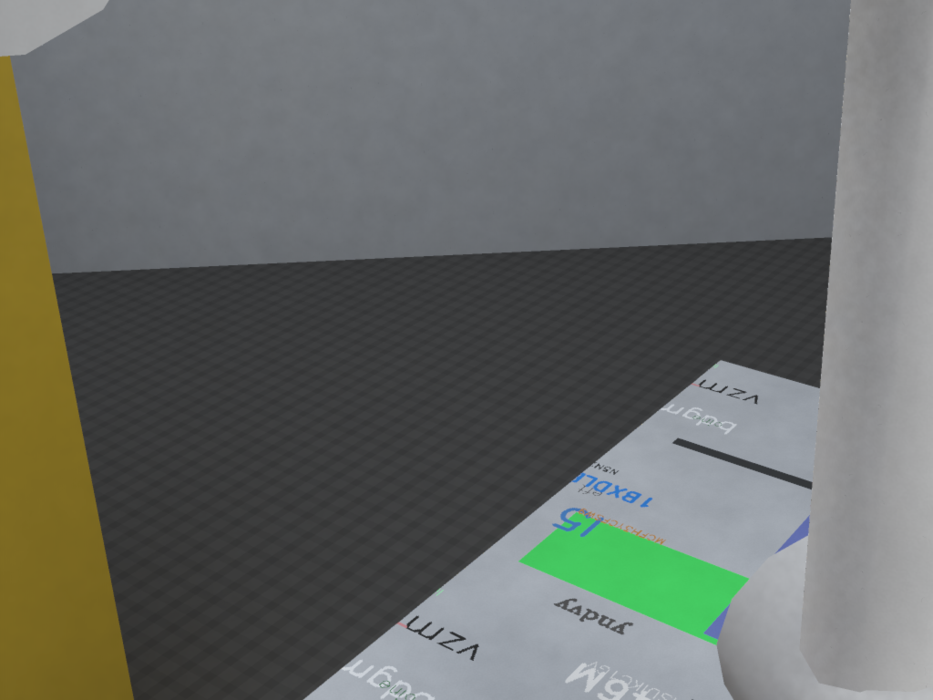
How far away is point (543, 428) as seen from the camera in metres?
2.402

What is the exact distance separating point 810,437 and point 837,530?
52.7 centimetres

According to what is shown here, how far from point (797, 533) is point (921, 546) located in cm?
44.0

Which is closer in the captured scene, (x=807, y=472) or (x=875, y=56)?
(x=875, y=56)

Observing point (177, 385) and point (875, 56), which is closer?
point (875, 56)

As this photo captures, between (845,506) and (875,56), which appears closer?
(875,56)

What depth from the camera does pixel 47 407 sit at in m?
1.269

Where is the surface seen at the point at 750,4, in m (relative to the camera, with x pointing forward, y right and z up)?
(2.928, 0.651, 0.793)

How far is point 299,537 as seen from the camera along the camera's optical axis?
211.2cm

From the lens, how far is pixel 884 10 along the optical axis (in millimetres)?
281

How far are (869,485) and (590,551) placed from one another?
427 mm

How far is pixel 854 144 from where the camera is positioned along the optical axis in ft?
0.992

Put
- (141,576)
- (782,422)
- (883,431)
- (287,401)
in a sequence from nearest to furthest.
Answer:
1. (883,431)
2. (782,422)
3. (141,576)
4. (287,401)

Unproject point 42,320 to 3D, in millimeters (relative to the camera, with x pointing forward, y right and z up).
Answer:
(1237, -411, 29)

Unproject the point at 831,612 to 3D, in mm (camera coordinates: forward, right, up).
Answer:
(356, 102, -73)

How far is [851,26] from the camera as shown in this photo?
0.296 metres

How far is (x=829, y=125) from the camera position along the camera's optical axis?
3.068 metres

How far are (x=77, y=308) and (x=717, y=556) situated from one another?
2458 mm

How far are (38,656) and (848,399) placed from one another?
47.05 inches

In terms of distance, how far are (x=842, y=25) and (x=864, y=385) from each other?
9.366 ft

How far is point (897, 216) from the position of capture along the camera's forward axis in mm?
295

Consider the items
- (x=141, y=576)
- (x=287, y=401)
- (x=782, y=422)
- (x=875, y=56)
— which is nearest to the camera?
(x=875, y=56)

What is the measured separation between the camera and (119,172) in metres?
3.036
